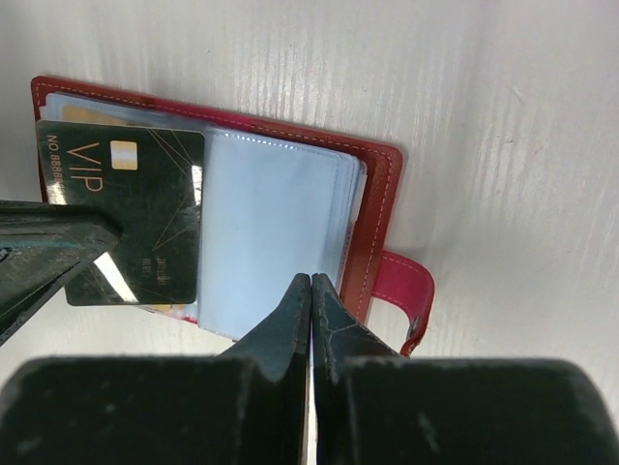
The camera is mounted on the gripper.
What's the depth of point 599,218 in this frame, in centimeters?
It's about 13.9 centimeters away.
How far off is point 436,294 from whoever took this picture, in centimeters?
Point 436,294 sits about 16.6 centimeters away.
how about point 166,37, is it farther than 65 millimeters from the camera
Yes.
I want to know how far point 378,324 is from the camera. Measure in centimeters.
It's about 17.8 centimeters away.
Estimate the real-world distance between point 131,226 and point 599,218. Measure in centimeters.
About 17.2 centimeters, straight-line.
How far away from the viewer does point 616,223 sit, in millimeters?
Somewhere near 138 millimeters.
